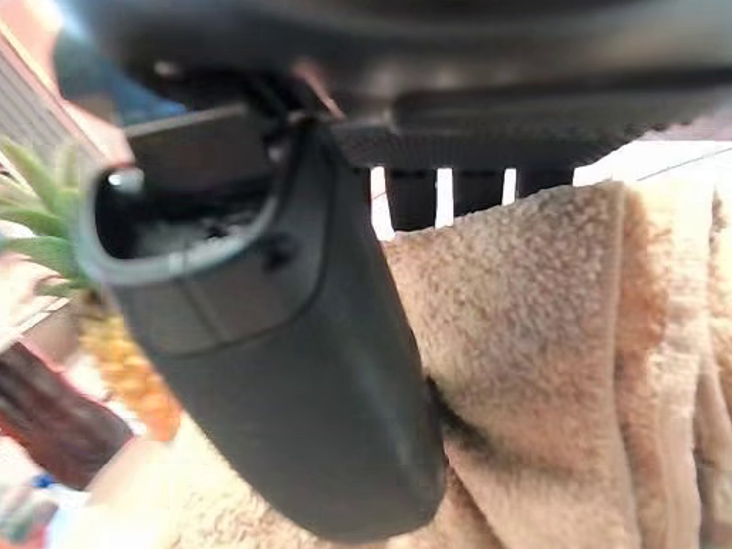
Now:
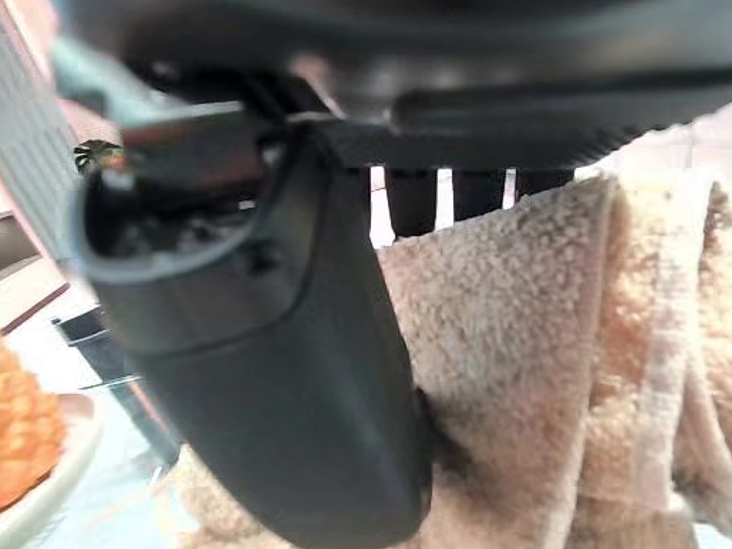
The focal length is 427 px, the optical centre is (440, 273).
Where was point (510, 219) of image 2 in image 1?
moved
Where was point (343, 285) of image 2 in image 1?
on the gripper
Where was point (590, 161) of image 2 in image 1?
on the gripper
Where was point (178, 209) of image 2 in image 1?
on the gripper
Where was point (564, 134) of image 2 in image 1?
on the gripper
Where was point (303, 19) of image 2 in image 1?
on the gripper
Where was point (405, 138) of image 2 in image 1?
on the gripper
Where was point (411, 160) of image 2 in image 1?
on the gripper
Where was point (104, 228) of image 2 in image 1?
on the gripper
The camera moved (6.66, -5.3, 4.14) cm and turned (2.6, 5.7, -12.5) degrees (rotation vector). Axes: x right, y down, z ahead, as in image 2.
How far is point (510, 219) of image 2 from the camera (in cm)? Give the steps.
In image 1: it moved, so can't triangulate
Depth ≈ 8.7 cm
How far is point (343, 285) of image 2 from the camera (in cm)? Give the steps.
In image 1: it moves with the camera, so can't triangulate
Depth ≈ 6.8 cm
